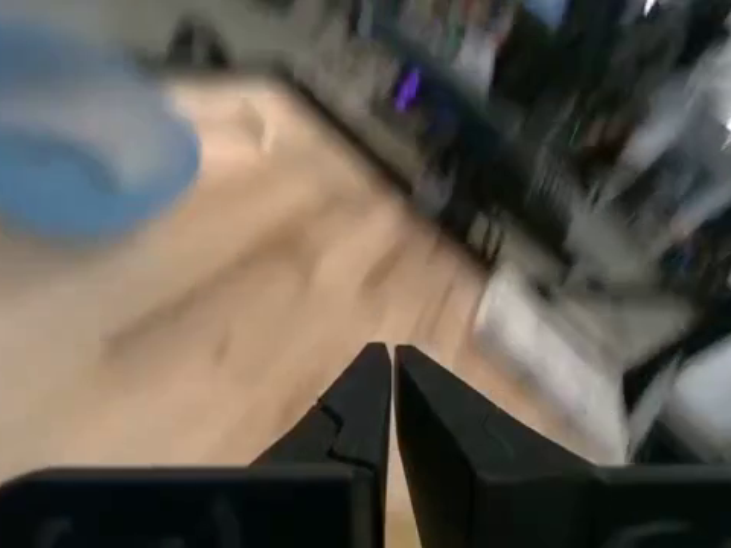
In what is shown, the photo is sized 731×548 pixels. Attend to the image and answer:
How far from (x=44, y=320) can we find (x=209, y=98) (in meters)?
0.398

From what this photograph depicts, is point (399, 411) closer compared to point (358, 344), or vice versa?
point (399, 411)

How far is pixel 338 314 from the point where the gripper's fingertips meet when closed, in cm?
35.5

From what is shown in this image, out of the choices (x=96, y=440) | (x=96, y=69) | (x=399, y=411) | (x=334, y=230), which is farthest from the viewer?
(x=334, y=230)

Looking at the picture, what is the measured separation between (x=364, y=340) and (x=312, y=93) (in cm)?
54.9

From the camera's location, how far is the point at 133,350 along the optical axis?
0.309 metres

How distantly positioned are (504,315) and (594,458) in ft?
0.679

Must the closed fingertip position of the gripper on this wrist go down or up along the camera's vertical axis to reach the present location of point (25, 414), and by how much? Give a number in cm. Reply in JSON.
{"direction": "down", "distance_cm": 5.4}

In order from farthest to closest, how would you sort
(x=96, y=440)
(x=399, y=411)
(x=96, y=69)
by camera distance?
1. (x=96, y=69)
2. (x=96, y=440)
3. (x=399, y=411)

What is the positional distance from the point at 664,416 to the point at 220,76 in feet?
2.897

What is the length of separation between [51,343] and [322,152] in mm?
493

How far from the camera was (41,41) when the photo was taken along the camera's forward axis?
1.145 ft

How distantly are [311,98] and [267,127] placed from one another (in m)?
0.212

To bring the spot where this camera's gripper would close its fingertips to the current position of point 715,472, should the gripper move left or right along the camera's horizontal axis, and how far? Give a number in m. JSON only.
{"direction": "right", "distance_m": 0.019}

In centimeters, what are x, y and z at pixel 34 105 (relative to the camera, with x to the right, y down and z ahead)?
(-25.4, -12.9, 36.7)

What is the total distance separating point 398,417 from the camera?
9.6 cm

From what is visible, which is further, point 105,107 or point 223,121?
point 223,121

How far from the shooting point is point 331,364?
411 mm

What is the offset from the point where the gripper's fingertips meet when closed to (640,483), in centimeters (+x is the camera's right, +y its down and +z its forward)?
(1.4, -0.5, -7.4)

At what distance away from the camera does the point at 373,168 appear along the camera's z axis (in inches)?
31.27

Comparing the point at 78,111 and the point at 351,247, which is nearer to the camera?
the point at 78,111

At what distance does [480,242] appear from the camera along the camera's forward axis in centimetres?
80.3

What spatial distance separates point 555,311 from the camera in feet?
2.768

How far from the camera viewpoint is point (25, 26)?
34.1 centimetres

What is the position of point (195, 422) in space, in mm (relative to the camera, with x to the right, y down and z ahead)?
(-107, 93, 304)

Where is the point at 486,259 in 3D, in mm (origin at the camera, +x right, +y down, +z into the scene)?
(196, -23, 812)

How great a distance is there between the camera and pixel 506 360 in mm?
627
